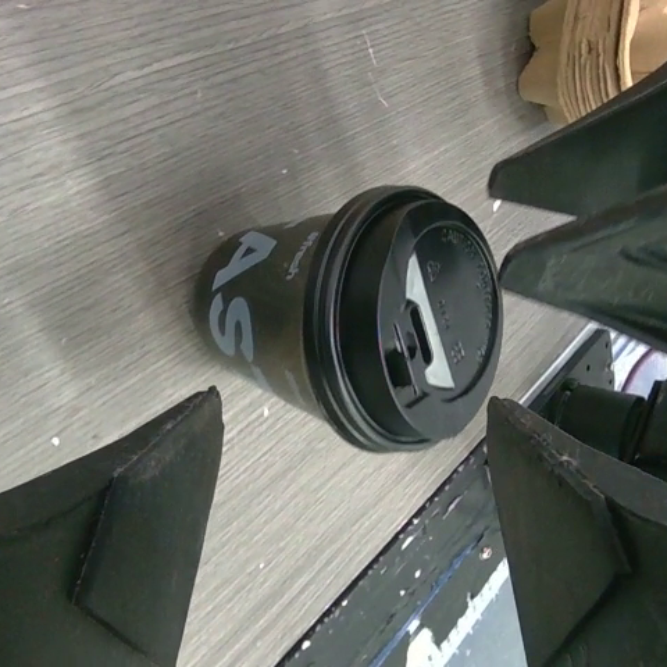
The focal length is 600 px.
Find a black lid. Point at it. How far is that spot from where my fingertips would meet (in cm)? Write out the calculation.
Where the fingertips would meet: at (352, 409), depth ≈ 14.9 cm
Black lid: at (421, 299), depth ≈ 19.2 cm
Ahead = object depth - fingertip depth = 19.2 - 14.9 = 4.3 cm
Right of the fingertips ≈ 2.1 cm
Down from the fingertips ≈ -3.0 cm
Total distance = √(ahead² + right² + down²) = √(4.3² + 2.1² + (-3.0)²) = 5.6 cm
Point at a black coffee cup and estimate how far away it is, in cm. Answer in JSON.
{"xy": [348, 299], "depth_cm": 17.1}
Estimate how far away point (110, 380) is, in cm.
23.0
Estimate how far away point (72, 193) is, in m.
0.211
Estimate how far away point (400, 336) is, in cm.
17.9
